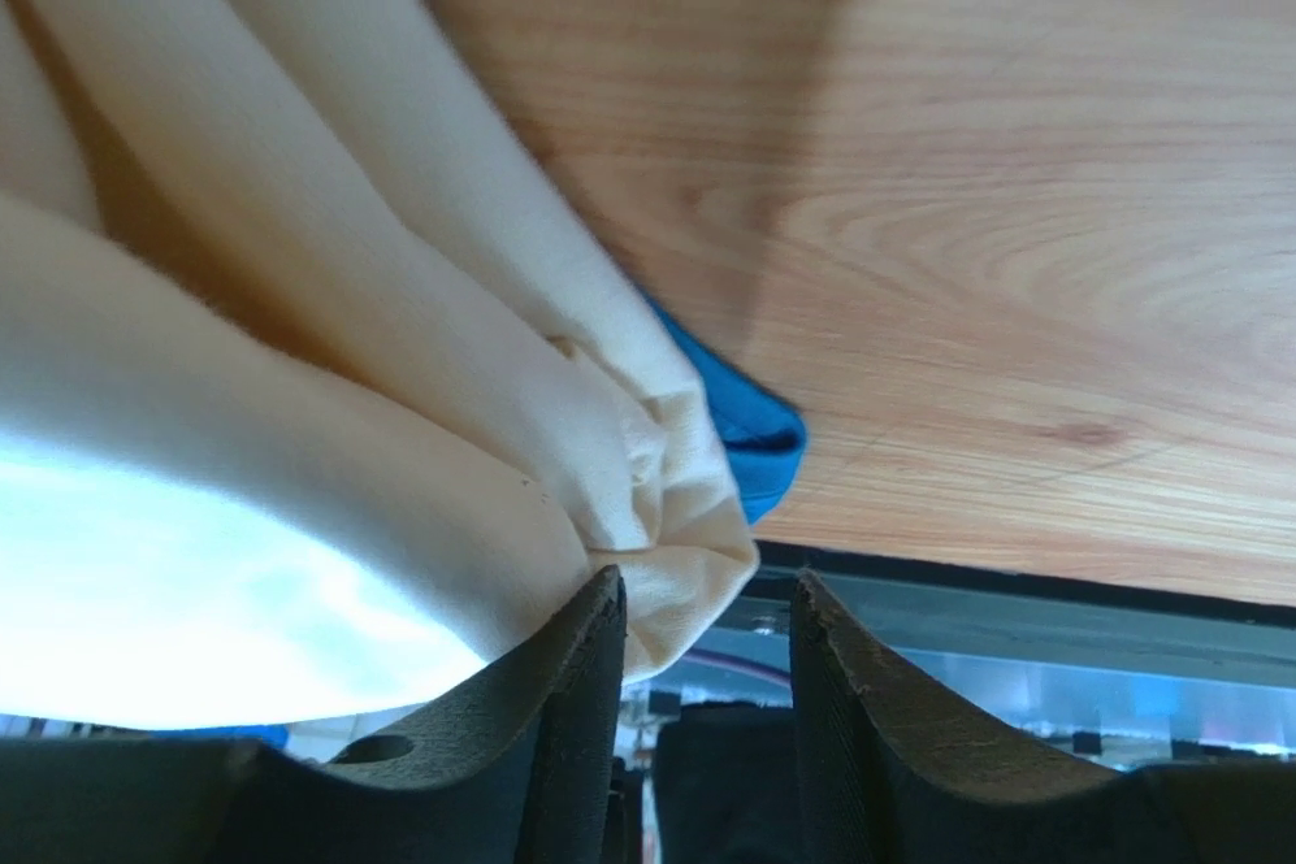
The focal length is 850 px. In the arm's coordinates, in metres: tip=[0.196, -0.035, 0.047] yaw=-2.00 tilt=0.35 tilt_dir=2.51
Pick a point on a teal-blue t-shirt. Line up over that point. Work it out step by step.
Teal-blue t-shirt: pixel (736, 419)
Where the gripper would land: (716, 469)
Error right in the picture ≈ 0.003 m
Error up in the picture ≈ -0.013 m (measured parallel to the ground, though from here the point appears above the landing spot)
Picture right, in the arm's axes = (cos(yaw), sin(yaw)) = (cos(-2.00), sin(-2.00)) = (-0.416, -0.909)
Picture up, in the arm's axes = (-sin(yaw), cos(yaw)) = (0.909, -0.416)
Move = error right · picture right + error up · picture up = 0.003 · (-0.416, -0.909) + (-0.013) · (0.909, -0.416) = (-0.013, 0.003) m
New position = tip + move = (0.196, -0.035) + (-0.013, 0.003) = (0.183, -0.032) m
Distance to move = √((-0.013)² + 0.003²) = 0.013 m
Lined up before the move (within 0.02 m)? 0.013 < 0.02, so yes
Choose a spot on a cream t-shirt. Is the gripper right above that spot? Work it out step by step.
Cream t-shirt: pixel (258, 450)
Where the gripper would land: (716, 469)
Error right in the picture ≈ -0.048 m
Error up in the picture ≈ 0.063 m
Picture right, in the arm's axes = (cos(yaw), sin(yaw)) = (cos(-2.00), sin(-2.00)) = (-0.416, -0.909)
Picture up, in the arm's axes = (-sin(yaw), cos(yaw)) = (0.909, -0.416)
Move = error right · picture right + error up · picture up = -0.048 · (-0.416, -0.909) + 0.063 · (0.909, -0.416) = (0.077, 0.017) m
New position = tip + move = (0.196, -0.035) + (0.077, 0.017) = (0.273, -0.018) m
Distance to move = √(0.077² + 0.017²) = 0.079 m
Lined up (within 0.02 m)? 0.079 ≥ 0.02, so no
